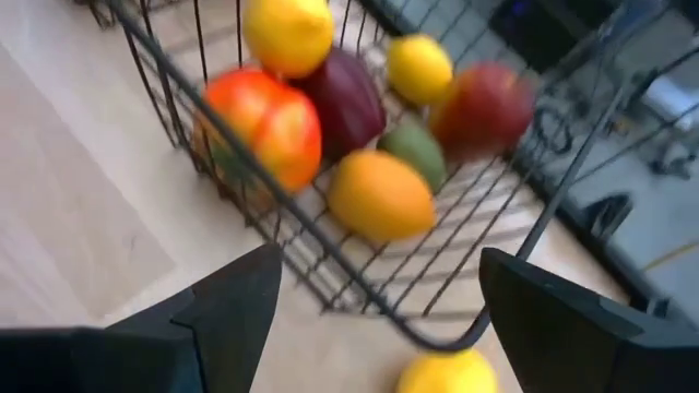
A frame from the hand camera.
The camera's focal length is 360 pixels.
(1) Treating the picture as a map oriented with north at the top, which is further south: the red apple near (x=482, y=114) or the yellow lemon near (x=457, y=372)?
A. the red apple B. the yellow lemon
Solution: B. the yellow lemon
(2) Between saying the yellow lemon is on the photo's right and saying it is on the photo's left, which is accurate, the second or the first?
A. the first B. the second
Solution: A. the first
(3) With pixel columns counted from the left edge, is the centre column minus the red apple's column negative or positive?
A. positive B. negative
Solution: B. negative
